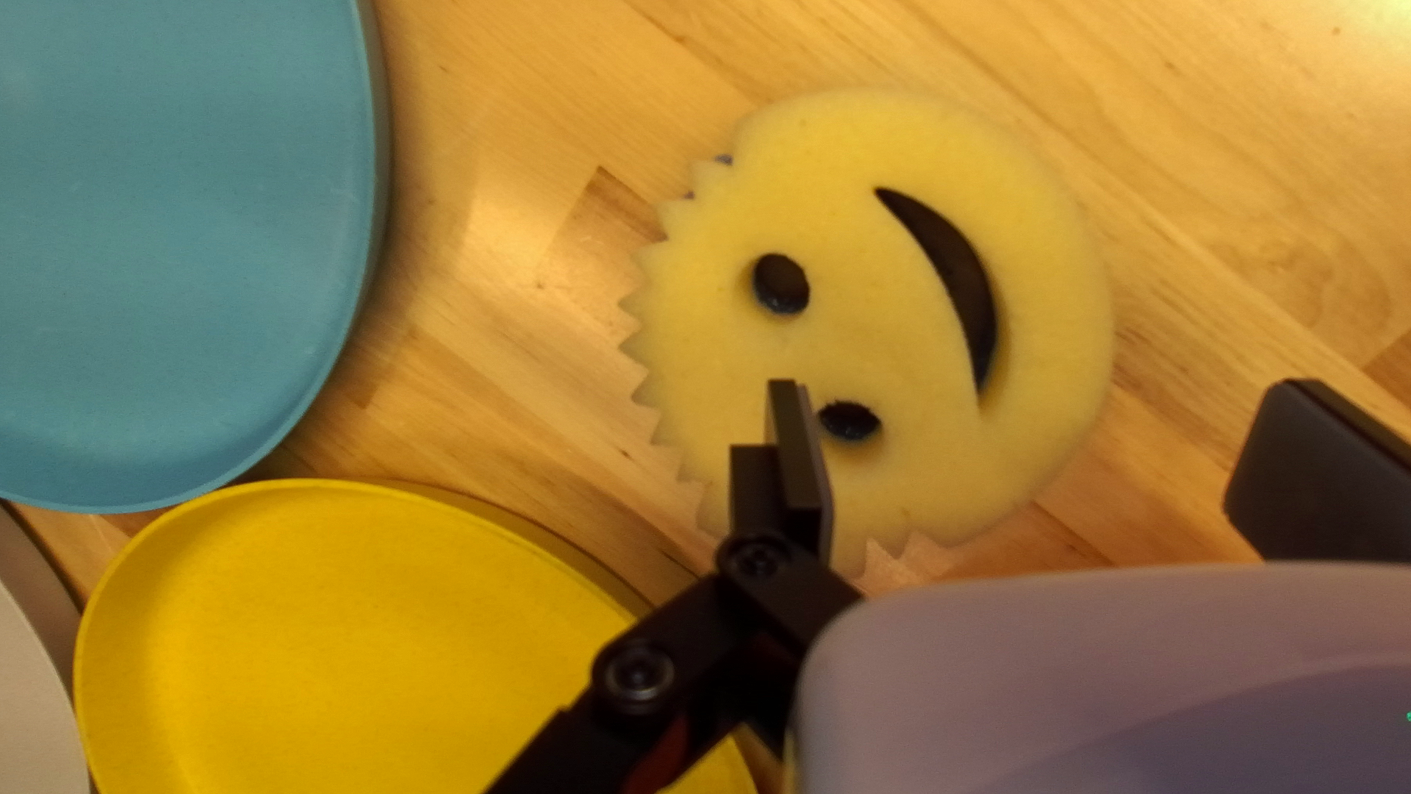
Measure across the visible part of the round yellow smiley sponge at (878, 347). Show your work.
True size ≈ 10.1 cm
Edges: (760, 110), (972, 535)
Size in the image = √((972 − 760)² + (535 − 110)²) = 475 px
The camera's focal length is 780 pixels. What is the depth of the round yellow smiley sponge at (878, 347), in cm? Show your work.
Distance from the camera = focal length × true size / size in the image = 780 × 10.1 / 475 = 16.6 cm
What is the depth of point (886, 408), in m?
0.17
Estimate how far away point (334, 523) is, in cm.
25.3
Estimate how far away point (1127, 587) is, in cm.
7.7
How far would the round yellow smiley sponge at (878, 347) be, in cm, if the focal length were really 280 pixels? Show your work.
Distance from the camera = focal length × true size / size in the image = 280 × 10.1 / 475 = 6.0 cm
